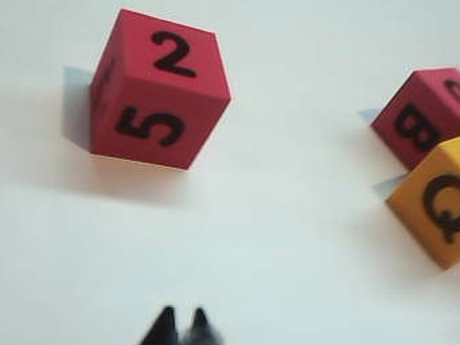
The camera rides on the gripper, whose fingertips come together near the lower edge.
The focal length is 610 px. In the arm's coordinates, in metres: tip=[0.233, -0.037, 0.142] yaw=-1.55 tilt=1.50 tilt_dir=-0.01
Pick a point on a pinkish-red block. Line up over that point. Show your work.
Pinkish-red block: at (159, 93)
Where the gripper would land: below the image
Error right in the image ≈ 0.000 m
Error up in the image ≈ 0.162 m
Image right, in the arm's axes = (cos(yaw), sin(yaw)) = (cos(-1.55), sin(-1.55)) = (0.021, -1.000)
Image up, in the arm's axes = (-sin(yaw), cos(yaw)) = (1.000, 0.021)
Move = error right × image right + error up × image up = 0.000 × (0.021, -1.000) + 0.162 × (1.000, 0.021) = (0.162, 0.003) m
Goal = tip + move = (0.233, -0.037) + (0.162, 0.003) = (0.395, -0.034) m
Length of the move = √(0.162² + 0.003²) = 0.162 m
Lined up already (within 0.02 m)? 0.162 ≥ 0.02, so no
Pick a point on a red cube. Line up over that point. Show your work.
Red cube: at (437, 106)
Where the gripper would land: below the image
Error right in the image ≈ 0.171 m
Error up in the image ≈ 0.252 m
Image right, in the arm's axes = (cos(yaw), sin(yaw)) = (cos(-1.55), sin(-1.55)) = (0.021, -1.000)
Image up, in the arm's axes = (-sin(yaw), cos(yaw)) = (1.000, 0.021)
Move = error right × image right + error up × image up = 0.171 × (0.021, -1.000) + 0.252 × (1.000, 0.021) = (0.256, -0.166) m
Goal = tip + move = (0.233, -0.037) + (0.256, -0.166) = (0.489, -0.203) m
Length of the move = √(0.256² + (-0.166)²) = 0.305 m
Lined up already (within 0.02 m)? 0.305 ≥ 0.02, so no
